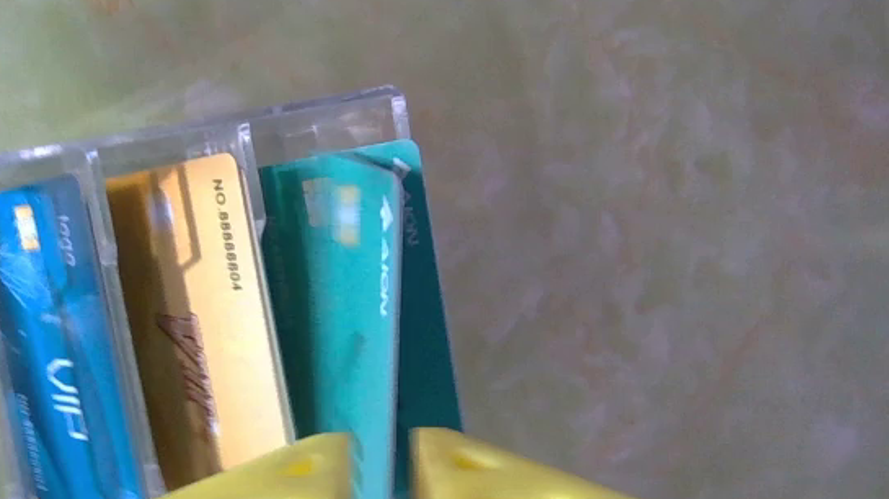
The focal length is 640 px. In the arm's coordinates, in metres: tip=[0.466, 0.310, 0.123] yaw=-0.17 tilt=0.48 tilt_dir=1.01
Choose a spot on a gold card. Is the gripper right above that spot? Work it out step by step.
Gold card: pixel (183, 225)
Spot straight below the gripper: (349, 395)
Offset right in the picture ≈ -0.033 m
Offset up in the picture ≈ 0.034 m
Picture right, in the arm's axes = (cos(yaw), sin(yaw)) = (cos(-0.17), sin(-0.17)) = (0.986, -0.169)
Picture up, in the arm's axes = (-sin(yaw), cos(yaw)) = (0.169, 0.986)
Move = offset right · picture right + offset up · picture up = -0.033 · (0.986, -0.169) + 0.034 · (0.169, 0.986) = (-0.027, 0.039) m
Target = tip + move = (0.466, 0.310) + (-0.027, 0.039) = (0.439, 0.349) m
Distance to move = √((-0.027)² + 0.039²) = 0.047 m
Lined up (within 0.02 m)? 0.047 ≥ 0.02, so no
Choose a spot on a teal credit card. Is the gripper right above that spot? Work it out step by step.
Teal credit card: pixel (331, 238)
Spot straight below the gripper: (349, 395)
Offset right in the picture ≈ -0.001 m
Offset up in the picture ≈ 0.030 m
Picture right, in the arm's axes = (cos(yaw), sin(yaw)) = (cos(-0.17), sin(-0.17)) = (0.986, -0.169)
Picture up, in the arm's axes = (-sin(yaw), cos(yaw)) = (0.169, 0.986)
Move = offset right · picture right + offset up · picture up = -0.001 · (0.986, -0.169) + 0.030 · (0.169, 0.986) = (0.004, 0.030) m
Target = tip + move = (0.466, 0.310) + (0.004, 0.030) = (0.470, 0.340) m
Distance to move = √(0.004² + 0.030²) = 0.030 m
Lined up (within 0.02 m)? 0.030 ≥ 0.02, so no
